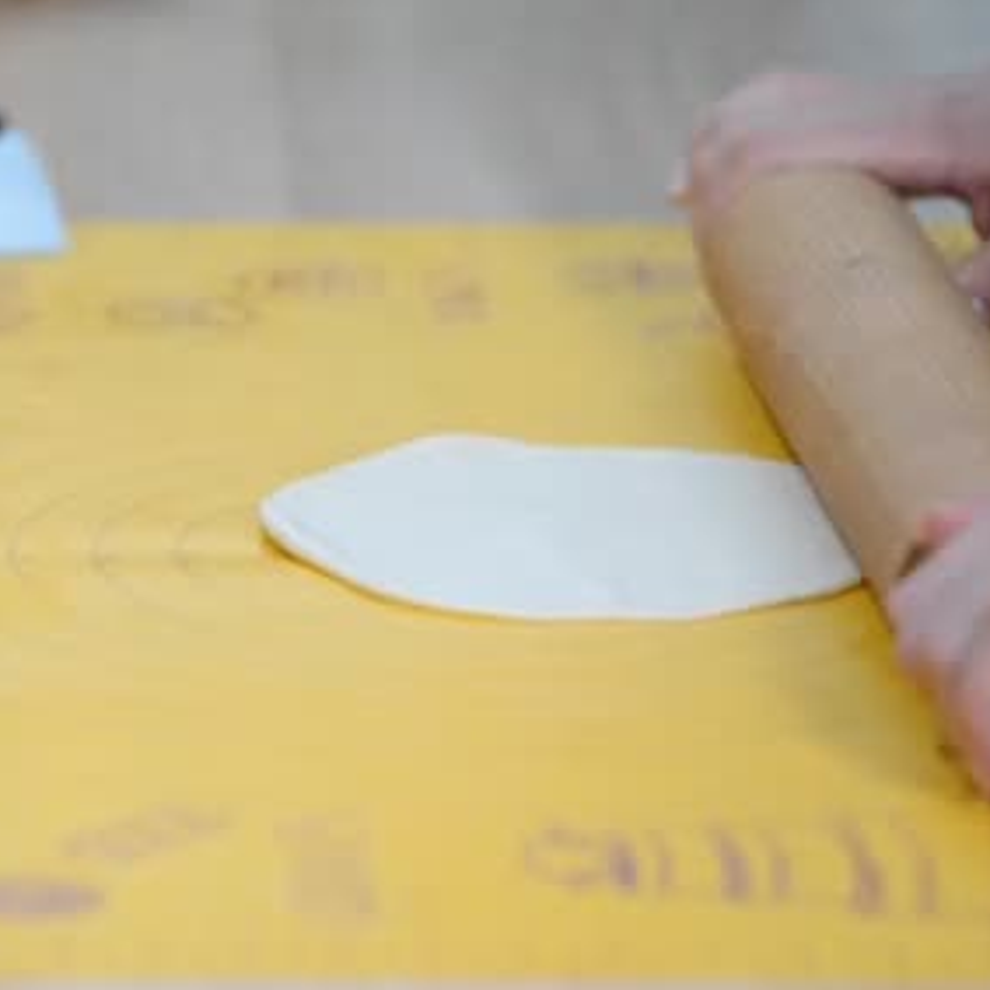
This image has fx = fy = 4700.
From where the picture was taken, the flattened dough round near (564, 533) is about 43.9 inches away.
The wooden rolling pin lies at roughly 42.1 inches from the camera.
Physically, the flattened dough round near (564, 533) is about 5.5 inches in length.
